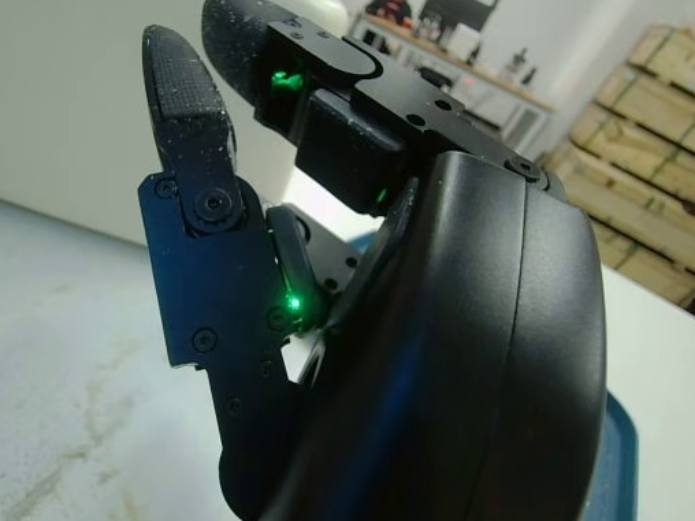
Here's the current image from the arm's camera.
Pixel (132, 475) or pixel (130, 126): which one is farther away from the camera?
Answer:
pixel (130, 126)
Give me the depth of pixel (3, 0). Use cm. Just the number.
Answer:
11.2
What distance is there between pixel (130, 126) and pixel (14, 164) in cm? Just the number.
Answer:
4.9
How far away does pixel (123, 490) sit from the point where this was shot in cm? Just the number.
Answer:
10.3
From the camera, how far is pixel (14, 164) in cm? Just the number.
Answer:
14.3
What distance separates pixel (88, 48) from the camera in cm? Just the number.
Answer:
12.3
